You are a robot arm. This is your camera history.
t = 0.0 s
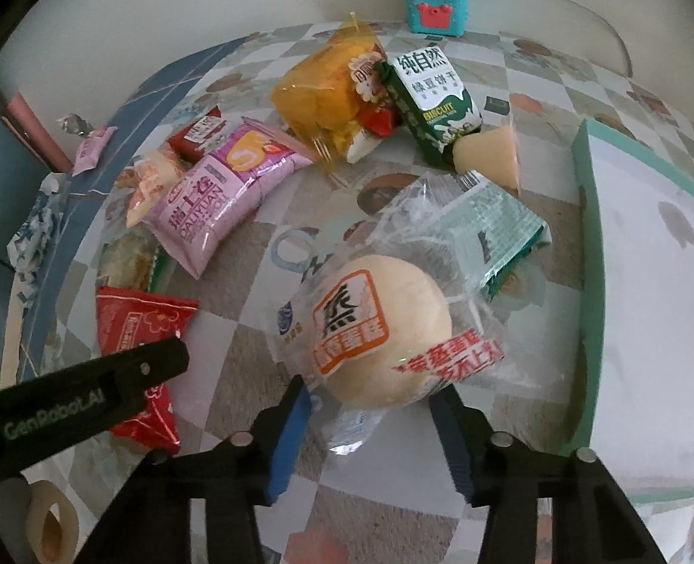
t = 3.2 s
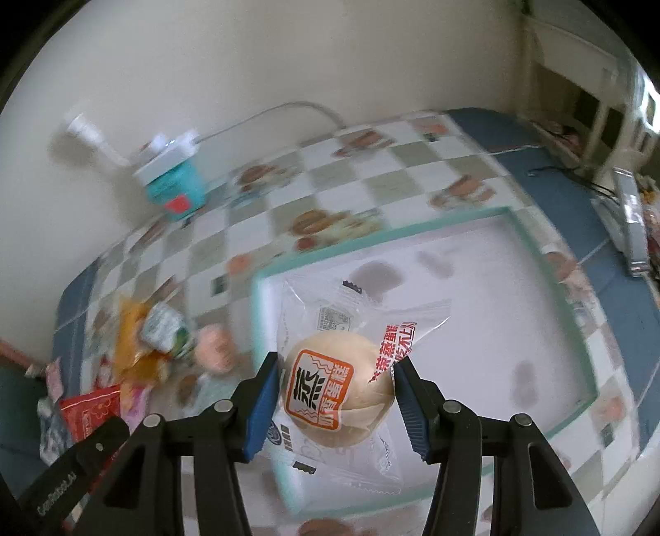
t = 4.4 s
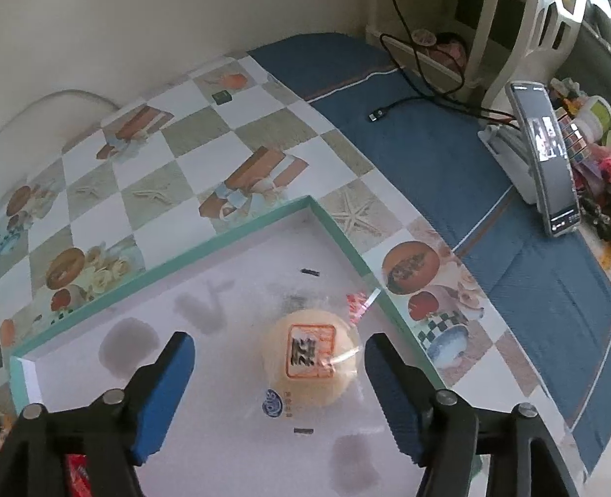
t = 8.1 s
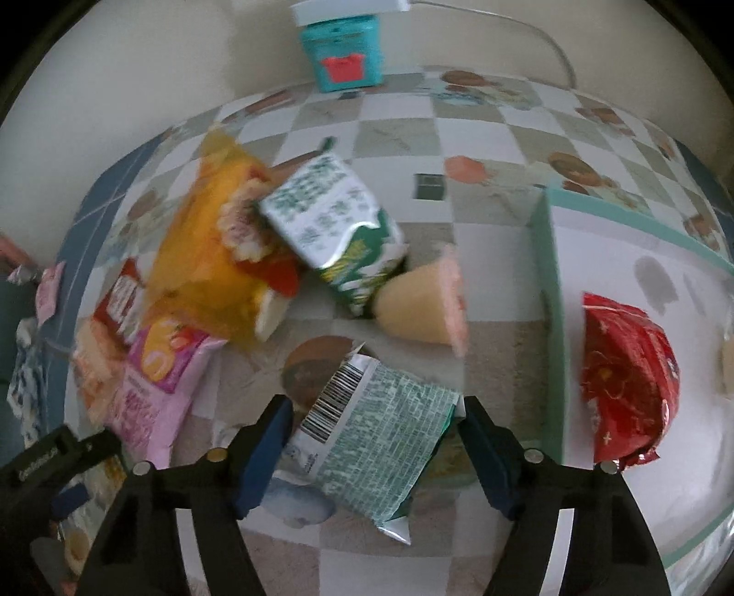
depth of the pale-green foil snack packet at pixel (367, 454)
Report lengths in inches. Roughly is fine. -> 4 inches
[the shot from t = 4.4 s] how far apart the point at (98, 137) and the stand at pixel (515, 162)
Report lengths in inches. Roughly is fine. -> 20 inches
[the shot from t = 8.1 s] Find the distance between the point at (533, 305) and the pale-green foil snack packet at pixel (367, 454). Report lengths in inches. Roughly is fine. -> 4 inches
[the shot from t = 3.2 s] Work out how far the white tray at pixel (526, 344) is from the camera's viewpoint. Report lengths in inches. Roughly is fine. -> 7 inches
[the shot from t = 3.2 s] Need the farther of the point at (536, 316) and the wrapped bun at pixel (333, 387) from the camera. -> the point at (536, 316)
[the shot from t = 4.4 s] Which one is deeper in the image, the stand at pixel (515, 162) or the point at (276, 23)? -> the point at (276, 23)
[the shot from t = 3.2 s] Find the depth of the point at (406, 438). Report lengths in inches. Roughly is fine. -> 7 inches
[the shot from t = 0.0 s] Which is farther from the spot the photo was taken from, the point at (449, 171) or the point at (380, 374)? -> the point at (449, 171)
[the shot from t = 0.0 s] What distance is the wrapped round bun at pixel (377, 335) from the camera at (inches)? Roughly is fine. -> 3 inches
